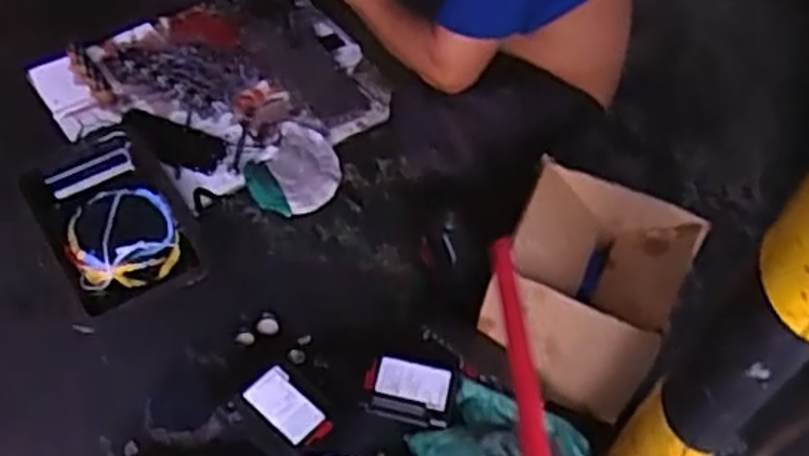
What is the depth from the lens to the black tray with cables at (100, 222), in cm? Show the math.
Edges: (79, 143), (153, 289)
Real size across the line of sight ≈ 29.9 cm
Apparent size = √((153 − 79)² + (289 − 143)²) = 164 px
Focal length ≈ 860 px
Distance = focal length × real size ÷ apparent size = 860 × 29.9 ÷ 164 = 156.8 cm
